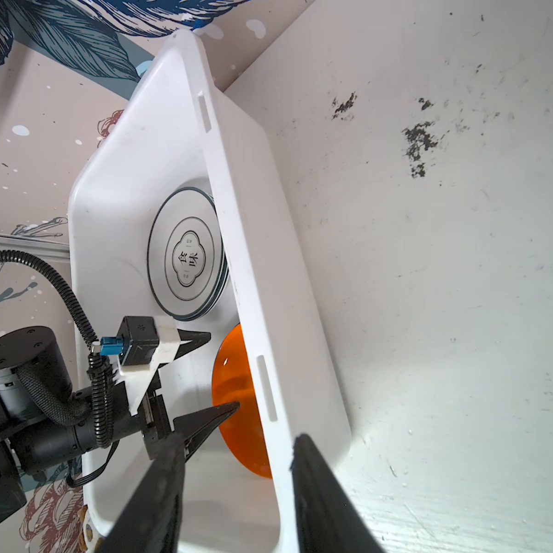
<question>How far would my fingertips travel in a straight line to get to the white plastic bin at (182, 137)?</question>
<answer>About 391mm from the white plastic bin at (182, 137).</answer>
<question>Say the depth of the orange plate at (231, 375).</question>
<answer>The orange plate at (231, 375) sits about 383mm away.</answer>
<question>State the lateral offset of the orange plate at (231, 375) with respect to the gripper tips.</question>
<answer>That's 4mm to the left.</answer>
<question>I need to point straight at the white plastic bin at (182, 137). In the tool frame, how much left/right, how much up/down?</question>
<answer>You'd move 69mm to the left and 52mm up.</answer>
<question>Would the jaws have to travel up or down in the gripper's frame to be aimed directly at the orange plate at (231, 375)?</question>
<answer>Move the gripper down.</answer>
